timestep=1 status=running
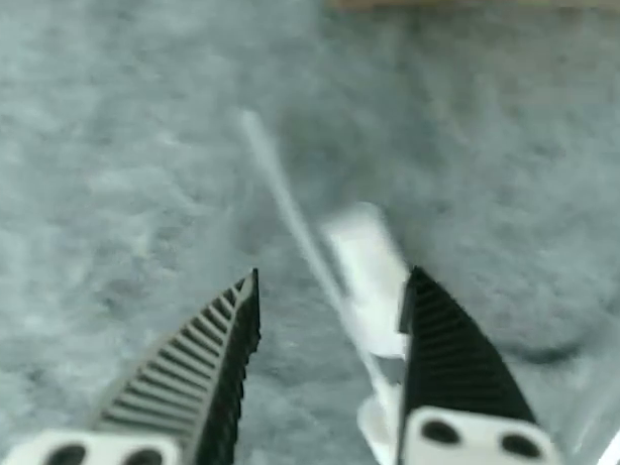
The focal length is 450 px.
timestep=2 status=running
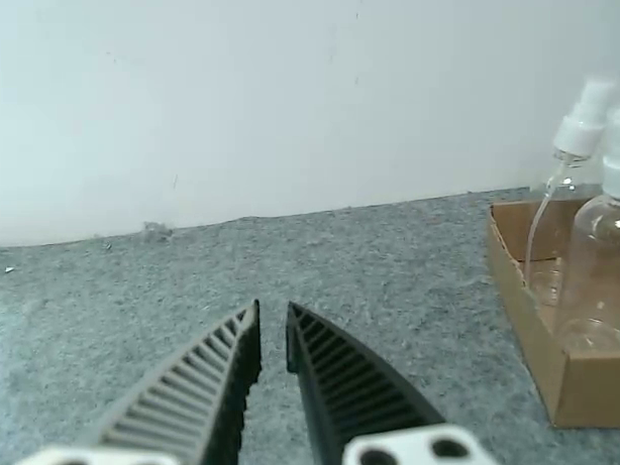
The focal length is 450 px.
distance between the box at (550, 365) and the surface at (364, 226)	9.5 inches.
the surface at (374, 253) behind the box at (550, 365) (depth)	6.8 inches.
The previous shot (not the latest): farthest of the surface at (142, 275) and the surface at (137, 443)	The surface at (142, 275).
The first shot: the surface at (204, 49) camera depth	5.2 inches.
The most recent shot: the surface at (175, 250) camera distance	18.3 inches.
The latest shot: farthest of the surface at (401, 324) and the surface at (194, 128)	The surface at (194, 128).
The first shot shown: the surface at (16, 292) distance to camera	5.6 inches.
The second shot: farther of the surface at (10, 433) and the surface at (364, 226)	The surface at (364, 226).
